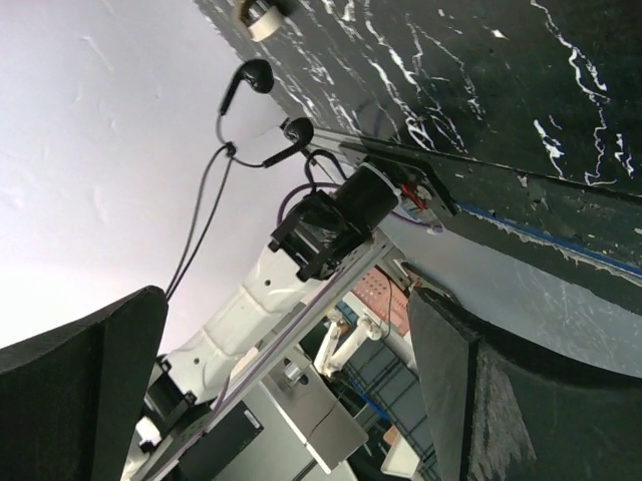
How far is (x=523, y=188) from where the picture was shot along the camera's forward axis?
11.93 inches

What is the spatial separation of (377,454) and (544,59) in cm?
275.3

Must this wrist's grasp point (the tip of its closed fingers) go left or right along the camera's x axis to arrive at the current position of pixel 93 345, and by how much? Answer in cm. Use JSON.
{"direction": "left", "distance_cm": 3.9}

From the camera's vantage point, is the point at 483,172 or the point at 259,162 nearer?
the point at 483,172

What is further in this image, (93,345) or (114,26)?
(114,26)

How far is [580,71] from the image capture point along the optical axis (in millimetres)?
185

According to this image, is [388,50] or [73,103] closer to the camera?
[388,50]

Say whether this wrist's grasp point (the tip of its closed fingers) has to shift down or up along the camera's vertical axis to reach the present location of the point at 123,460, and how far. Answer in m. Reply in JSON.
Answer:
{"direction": "down", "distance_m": 0.036}

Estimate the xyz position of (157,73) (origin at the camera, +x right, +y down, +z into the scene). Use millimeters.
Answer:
(-249, -255, 656)

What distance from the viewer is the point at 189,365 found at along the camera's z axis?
0.475 meters

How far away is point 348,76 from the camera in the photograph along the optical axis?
15.06 inches

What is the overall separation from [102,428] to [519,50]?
22.1cm

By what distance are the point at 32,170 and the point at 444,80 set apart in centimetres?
62.7

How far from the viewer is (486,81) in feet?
0.786

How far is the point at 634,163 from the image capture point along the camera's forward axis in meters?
0.202

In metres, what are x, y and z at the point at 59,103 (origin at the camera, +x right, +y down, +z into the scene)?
(-0.383, -0.201, 0.622)

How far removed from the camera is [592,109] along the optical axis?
0.196 meters

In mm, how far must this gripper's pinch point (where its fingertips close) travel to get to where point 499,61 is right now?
164

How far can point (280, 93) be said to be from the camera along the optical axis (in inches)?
24.19

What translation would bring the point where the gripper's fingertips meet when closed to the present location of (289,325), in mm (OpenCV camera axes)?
(-46, 137, 650)

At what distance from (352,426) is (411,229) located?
638mm

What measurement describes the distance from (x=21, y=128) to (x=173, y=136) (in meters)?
0.212

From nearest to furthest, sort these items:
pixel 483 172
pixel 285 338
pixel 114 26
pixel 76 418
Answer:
pixel 76 418 → pixel 483 172 → pixel 114 26 → pixel 285 338

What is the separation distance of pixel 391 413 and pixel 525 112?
2.688 meters

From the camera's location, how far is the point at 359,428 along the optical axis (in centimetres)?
108.4

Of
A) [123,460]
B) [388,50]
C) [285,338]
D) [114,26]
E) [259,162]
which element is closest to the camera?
[123,460]

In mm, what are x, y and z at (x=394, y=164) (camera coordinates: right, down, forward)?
(76, -79, 456)
